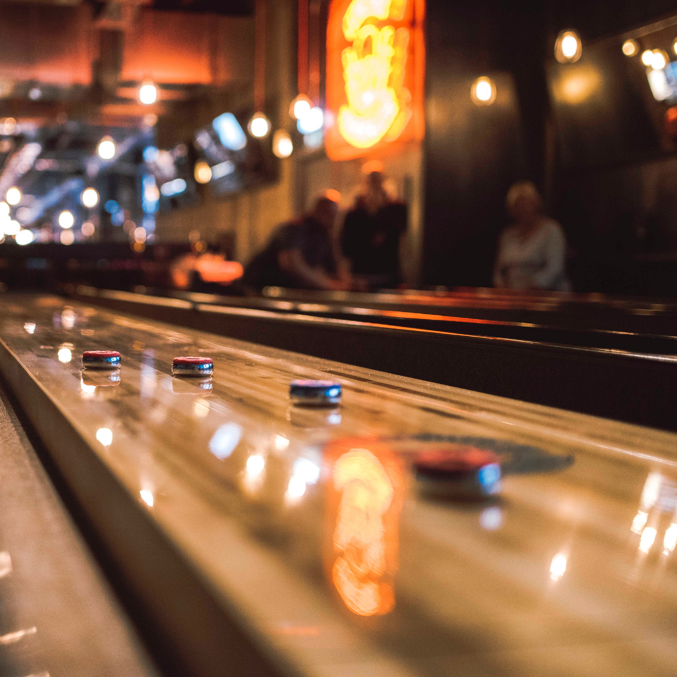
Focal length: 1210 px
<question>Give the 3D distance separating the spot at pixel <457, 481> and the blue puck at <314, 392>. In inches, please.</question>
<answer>9.8 inches</answer>
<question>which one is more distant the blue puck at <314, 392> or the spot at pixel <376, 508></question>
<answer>The blue puck at <314, 392></answer>
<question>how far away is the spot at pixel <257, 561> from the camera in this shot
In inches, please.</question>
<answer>44.2 inches</answer>
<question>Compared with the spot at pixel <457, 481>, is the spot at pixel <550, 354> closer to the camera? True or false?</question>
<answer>False</answer>
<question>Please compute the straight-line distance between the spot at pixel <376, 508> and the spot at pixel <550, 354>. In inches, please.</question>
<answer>18.4 inches</answer>
